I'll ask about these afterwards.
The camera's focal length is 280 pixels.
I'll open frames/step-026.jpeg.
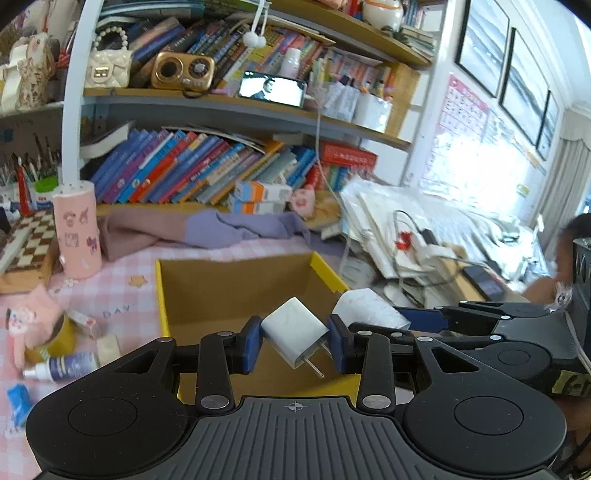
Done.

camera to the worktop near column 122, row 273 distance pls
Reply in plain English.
The worktop near column 122, row 273 sits 43.5 cm from the camera.

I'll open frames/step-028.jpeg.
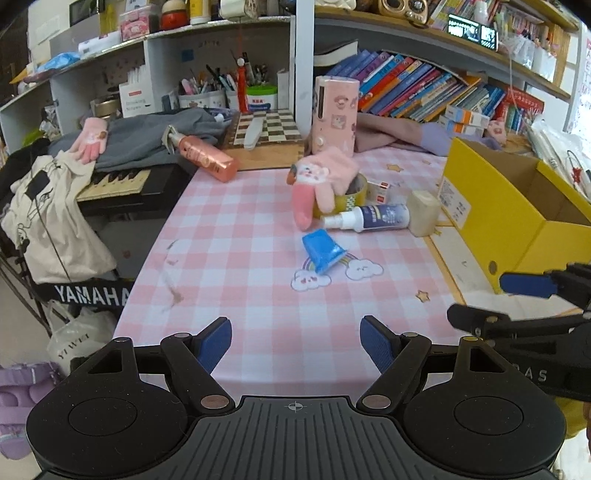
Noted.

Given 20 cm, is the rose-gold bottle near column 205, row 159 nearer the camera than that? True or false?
False

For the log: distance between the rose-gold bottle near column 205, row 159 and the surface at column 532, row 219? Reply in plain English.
The vector from the rose-gold bottle near column 205, row 159 to the surface at column 532, row 219 has a length of 45.8 cm.

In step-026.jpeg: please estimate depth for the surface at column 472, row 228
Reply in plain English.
Looking through the camera, the surface at column 472, row 228 is about 133.6 cm away.

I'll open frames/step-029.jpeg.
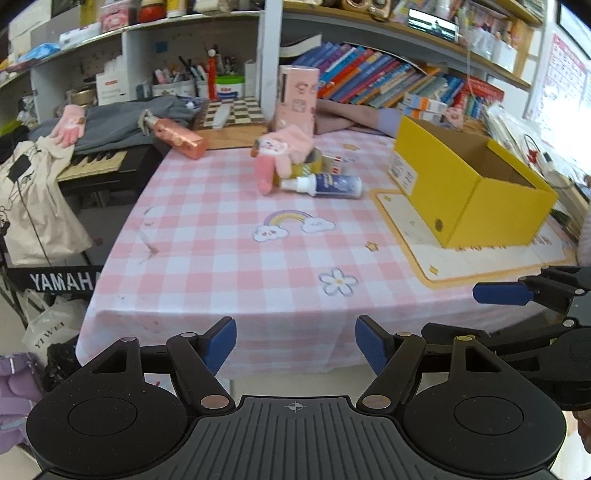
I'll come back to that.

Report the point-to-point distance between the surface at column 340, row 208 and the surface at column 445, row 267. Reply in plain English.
The vector from the surface at column 340, row 208 to the surface at column 445, row 267 has a length of 16.4 cm.

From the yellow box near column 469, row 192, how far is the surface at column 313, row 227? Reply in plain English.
The distance from the yellow box near column 469, row 192 to the surface at column 313, row 227 is 20.0 cm.

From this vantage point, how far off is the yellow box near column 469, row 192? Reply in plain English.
The camera is separated from the yellow box near column 469, row 192 by 27.9 cm.

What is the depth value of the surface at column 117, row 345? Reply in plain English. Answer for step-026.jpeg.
The estimated depth of the surface at column 117, row 345 from the camera is 25.8 cm.

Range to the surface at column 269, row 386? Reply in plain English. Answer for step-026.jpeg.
From the lens, the surface at column 269, row 386 is about 32.9 cm away.

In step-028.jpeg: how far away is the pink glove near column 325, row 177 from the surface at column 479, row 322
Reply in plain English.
Measured point to point, the surface at column 479, row 322 and the pink glove near column 325, row 177 are 26.8 cm apart.

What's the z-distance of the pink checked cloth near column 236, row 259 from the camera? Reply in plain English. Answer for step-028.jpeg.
The estimated depth of the pink checked cloth near column 236, row 259 from the camera is 30.8 cm.

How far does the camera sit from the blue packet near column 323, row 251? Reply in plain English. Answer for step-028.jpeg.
The range from the camera to the blue packet near column 323, row 251 is 29.3 cm.

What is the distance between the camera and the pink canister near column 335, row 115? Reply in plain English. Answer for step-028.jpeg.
The camera is separated from the pink canister near column 335, row 115 by 44.3 cm.

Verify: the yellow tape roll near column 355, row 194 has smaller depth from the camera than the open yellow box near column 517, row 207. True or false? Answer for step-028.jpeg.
False

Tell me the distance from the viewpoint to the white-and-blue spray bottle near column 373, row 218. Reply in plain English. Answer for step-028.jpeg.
Relative to the camera, the white-and-blue spray bottle near column 373, row 218 sits at a depth of 32.8 cm.

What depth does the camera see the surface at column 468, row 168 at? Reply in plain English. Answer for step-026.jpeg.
The surface at column 468, row 168 lies at roughly 140.6 cm from the camera.

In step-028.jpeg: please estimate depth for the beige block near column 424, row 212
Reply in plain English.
The beige block near column 424, row 212 lies at roughly 32.2 cm from the camera.

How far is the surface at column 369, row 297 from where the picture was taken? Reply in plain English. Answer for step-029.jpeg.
The scene depth at the surface at column 369, row 297 is 27.1 cm.

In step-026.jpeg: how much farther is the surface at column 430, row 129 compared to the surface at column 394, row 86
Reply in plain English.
The depth gap between the surface at column 394, row 86 and the farther surface at column 430, row 129 is 44.3 cm.

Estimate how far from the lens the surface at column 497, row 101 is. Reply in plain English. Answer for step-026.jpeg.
The distance from the camera to the surface at column 497, row 101 comes out to 121.5 cm.

